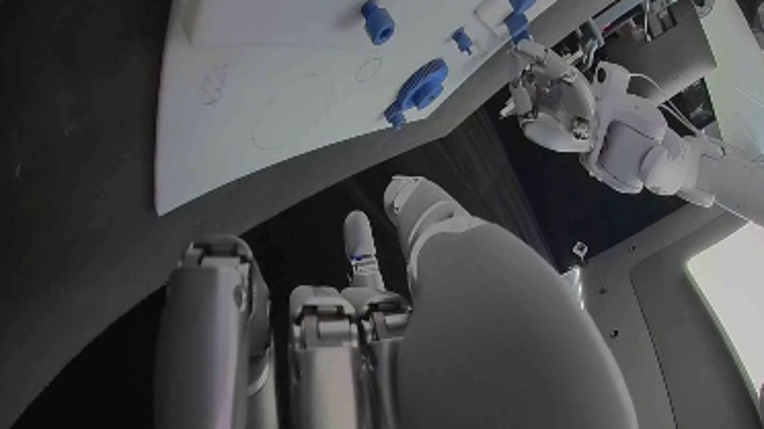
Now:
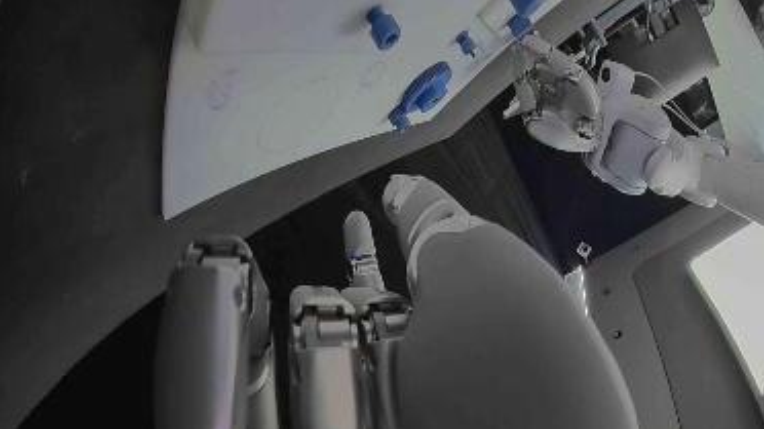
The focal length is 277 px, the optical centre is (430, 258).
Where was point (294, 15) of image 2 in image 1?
[288, 9]
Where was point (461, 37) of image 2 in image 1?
[456, 34]
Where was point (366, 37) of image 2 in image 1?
[360, 32]
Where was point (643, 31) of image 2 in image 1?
[641, 32]
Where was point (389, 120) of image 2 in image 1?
[384, 117]
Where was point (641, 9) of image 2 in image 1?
[639, 9]
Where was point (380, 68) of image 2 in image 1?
[376, 64]
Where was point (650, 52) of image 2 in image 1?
[647, 52]
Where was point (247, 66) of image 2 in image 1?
[241, 61]
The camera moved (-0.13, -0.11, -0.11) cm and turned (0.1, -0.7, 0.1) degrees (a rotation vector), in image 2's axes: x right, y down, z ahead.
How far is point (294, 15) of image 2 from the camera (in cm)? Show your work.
In image 1: (288, 9)
Lens distortion: too large to triangulate
Depth by eye ≈ 7.9 cm
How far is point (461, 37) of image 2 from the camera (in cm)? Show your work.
In image 1: (456, 34)
Lens distortion: too large to triangulate
Depth by eye ≈ 22.4 cm
